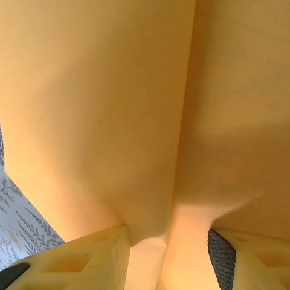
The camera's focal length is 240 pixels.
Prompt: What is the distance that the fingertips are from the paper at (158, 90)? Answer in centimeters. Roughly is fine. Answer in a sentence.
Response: Measured at the fingertips, my distance to the paper at (158, 90) is 6 cm.

